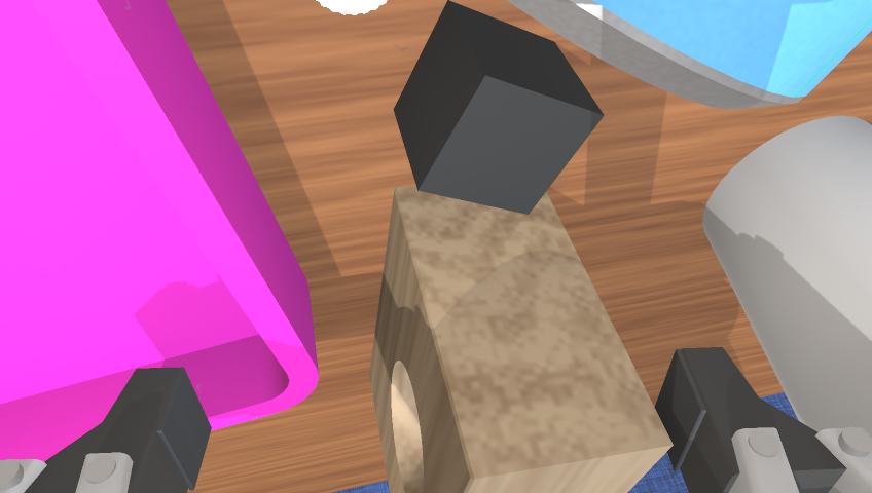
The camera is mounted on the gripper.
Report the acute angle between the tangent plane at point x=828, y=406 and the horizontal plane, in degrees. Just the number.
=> 83
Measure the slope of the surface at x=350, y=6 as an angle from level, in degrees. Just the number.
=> 0
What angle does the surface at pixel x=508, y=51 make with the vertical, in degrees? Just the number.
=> 0
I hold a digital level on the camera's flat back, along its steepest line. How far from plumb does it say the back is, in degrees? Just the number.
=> 40
